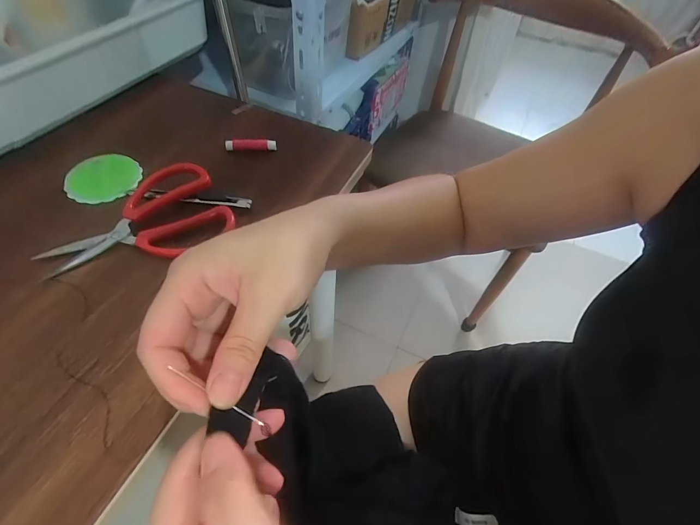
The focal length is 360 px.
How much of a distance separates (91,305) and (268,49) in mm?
478

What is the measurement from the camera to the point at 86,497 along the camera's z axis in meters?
0.214

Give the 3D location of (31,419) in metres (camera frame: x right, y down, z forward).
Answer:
(-0.211, 0.104, 0.240)

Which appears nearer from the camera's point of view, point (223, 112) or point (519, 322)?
point (223, 112)

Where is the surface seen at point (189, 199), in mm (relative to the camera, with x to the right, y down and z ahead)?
(-161, -63, 365)

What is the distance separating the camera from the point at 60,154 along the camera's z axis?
1.436ft

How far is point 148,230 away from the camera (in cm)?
32.7

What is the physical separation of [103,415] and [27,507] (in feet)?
0.182

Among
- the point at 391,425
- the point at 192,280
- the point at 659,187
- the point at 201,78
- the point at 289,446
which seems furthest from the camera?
the point at 201,78

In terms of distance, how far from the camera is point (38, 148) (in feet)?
1.414

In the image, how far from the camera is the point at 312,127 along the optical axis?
45.1 centimetres

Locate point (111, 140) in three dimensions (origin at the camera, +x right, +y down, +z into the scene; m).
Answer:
(-0.289, -0.148, 0.440)

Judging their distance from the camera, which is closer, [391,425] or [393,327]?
[391,425]

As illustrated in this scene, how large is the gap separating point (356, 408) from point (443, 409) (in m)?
0.119

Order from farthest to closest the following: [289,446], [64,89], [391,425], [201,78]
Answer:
1. [201,78]
2. [64,89]
3. [391,425]
4. [289,446]

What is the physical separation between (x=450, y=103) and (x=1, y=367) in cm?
129.3

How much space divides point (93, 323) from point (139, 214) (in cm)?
11.0

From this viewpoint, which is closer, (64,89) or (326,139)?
(326,139)

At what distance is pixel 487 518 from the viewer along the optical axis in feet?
1.110

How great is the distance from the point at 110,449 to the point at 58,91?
53.6 centimetres

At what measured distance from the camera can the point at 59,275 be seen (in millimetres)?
305

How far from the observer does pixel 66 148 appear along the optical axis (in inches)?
17.17

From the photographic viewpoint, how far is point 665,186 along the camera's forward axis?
211 mm
